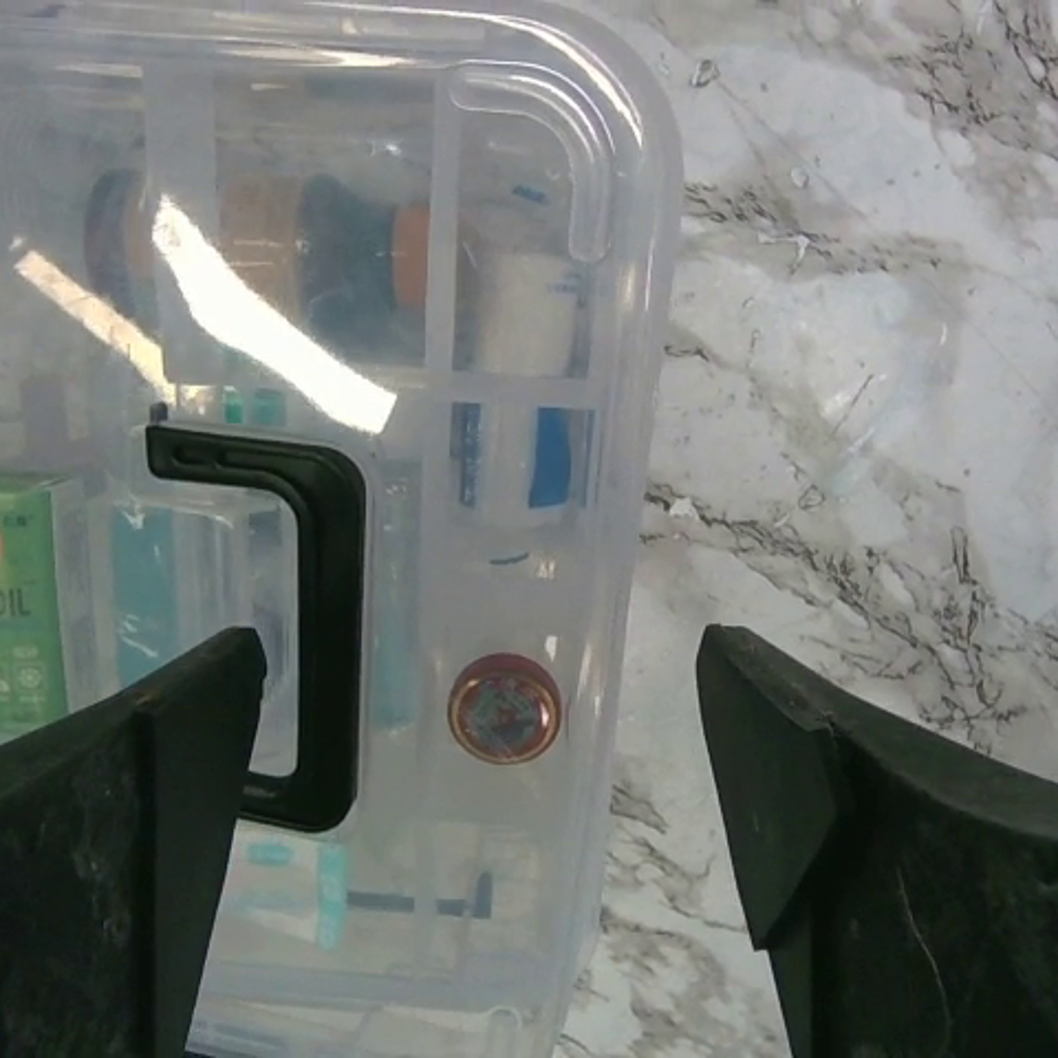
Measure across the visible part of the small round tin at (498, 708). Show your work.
True span ≈ 2.6 cm
Edge pixels: (448, 708), (563, 708)
Span in pixels = 563 − 448 = 115 px
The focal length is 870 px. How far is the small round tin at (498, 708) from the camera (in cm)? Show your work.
Distance = focal length × true span / span in pixels = 870 × 2.6 / 115 = 19.7 cm
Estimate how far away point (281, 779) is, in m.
0.169
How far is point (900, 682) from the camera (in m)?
0.313
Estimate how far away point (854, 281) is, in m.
0.270
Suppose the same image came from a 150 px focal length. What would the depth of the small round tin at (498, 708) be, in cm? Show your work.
Distance = focal length × true span / span in pixels = 150 × 2.6 / 115 = 3.4 cm
